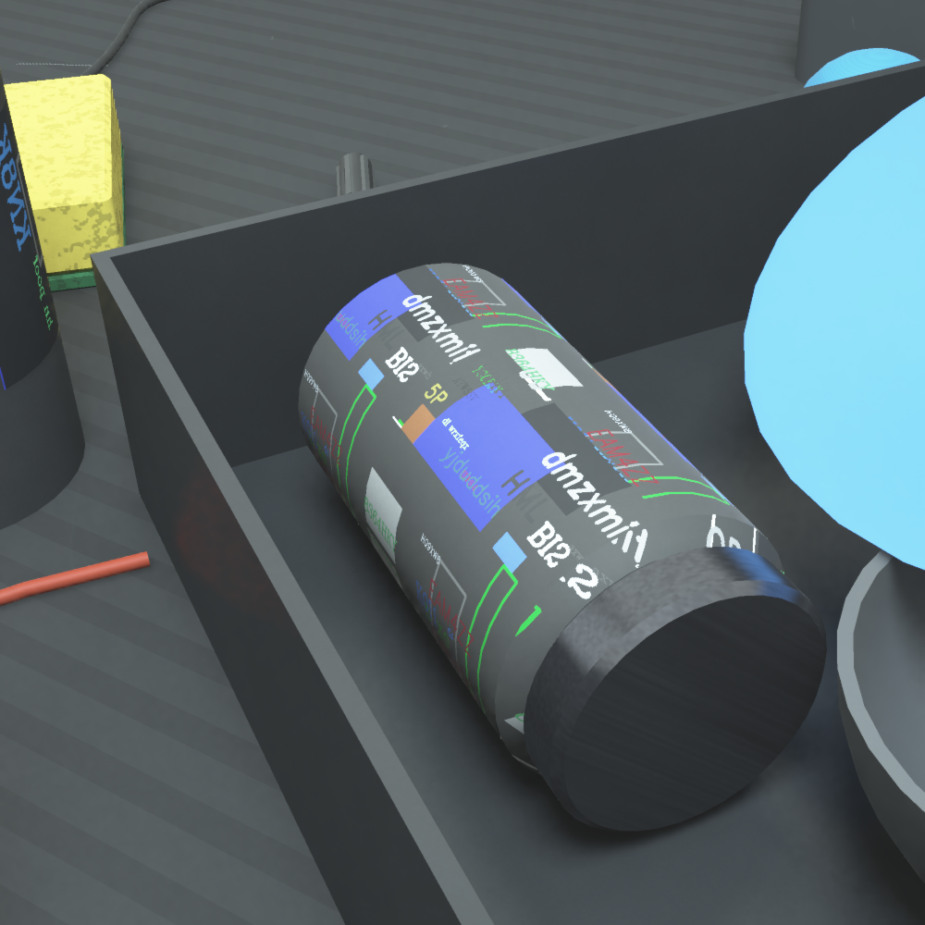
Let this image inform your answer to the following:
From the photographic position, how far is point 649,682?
27.6 centimetres

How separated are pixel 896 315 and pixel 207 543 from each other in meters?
0.176

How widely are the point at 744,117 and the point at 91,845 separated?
26.6 cm

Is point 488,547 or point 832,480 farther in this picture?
point 832,480

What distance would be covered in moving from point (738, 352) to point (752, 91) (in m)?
0.212

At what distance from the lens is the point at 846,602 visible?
11.45 inches

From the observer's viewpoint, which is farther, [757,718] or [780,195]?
[780,195]

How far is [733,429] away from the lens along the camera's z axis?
42.4cm

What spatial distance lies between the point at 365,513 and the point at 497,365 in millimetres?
46

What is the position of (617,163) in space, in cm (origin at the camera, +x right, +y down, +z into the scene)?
(4.3, -8.4, 41.9)

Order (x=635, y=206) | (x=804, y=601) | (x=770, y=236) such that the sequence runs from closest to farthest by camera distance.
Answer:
(x=804, y=601) < (x=635, y=206) < (x=770, y=236)

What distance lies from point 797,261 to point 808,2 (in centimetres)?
27.1

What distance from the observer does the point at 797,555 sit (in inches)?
14.90

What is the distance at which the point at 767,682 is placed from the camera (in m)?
0.292

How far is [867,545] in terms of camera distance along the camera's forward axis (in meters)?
0.381

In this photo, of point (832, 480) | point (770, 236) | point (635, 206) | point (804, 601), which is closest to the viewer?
point (804, 601)

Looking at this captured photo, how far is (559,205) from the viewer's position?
0.418 meters

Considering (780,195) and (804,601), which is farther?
(780,195)

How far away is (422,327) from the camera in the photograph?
0.347 m

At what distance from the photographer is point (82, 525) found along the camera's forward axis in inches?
15.91

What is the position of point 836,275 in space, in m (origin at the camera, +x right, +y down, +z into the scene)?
(0.095, -0.048, 0.379)

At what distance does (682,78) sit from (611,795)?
42.4 cm

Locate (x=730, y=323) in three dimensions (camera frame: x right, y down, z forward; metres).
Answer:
(0.084, -0.044, 0.470)
